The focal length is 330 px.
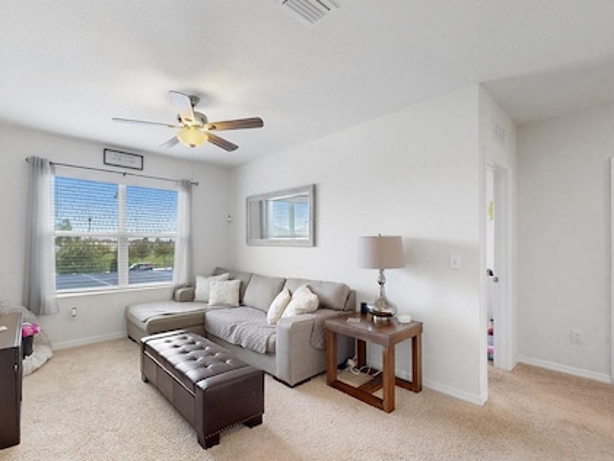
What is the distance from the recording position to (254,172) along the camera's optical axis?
4.91 meters

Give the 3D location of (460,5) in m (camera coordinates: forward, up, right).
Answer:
(1.96, 1.19, 0.77)

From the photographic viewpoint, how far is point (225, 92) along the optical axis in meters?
2.75

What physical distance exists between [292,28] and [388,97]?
1.29 m

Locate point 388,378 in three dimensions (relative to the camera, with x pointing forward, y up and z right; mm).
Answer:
(2585, -1122, 577)

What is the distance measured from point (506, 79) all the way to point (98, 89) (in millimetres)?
3210

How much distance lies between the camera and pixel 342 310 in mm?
3483

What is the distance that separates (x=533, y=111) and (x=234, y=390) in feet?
11.8

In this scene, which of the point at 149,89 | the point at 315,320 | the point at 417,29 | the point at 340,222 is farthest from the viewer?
the point at 340,222

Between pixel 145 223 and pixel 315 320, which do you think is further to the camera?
pixel 145 223

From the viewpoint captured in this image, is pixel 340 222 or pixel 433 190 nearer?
pixel 433 190

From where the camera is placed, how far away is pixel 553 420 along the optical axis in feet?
8.54

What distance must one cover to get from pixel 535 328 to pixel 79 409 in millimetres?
4257

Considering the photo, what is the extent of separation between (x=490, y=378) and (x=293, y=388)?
6.07 ft

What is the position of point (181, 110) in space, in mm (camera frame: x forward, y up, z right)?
(2657, 998, -1070)

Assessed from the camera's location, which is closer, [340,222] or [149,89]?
[149,89]

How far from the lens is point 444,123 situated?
120 inches

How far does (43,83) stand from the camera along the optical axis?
2375 millimetres

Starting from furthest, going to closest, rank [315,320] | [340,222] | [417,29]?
1. [340,222]
2. [315,320]
3. [417,29]

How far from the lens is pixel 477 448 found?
7.19 feet

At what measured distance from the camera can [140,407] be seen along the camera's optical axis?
231 cm

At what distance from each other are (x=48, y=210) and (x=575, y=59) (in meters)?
4.90

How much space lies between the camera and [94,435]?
194 centimetres
